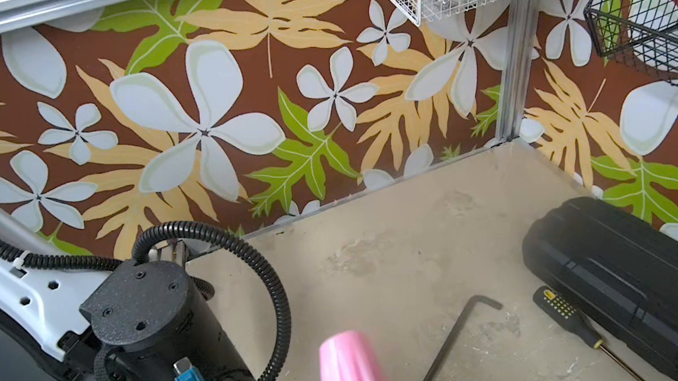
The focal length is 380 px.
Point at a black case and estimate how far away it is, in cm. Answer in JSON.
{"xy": [655, 291], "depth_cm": 44.7}
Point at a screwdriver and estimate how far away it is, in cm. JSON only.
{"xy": [554, 305], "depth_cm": 50.6}
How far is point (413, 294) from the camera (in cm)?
58.1
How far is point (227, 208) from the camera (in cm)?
73.6
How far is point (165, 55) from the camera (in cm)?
54.6
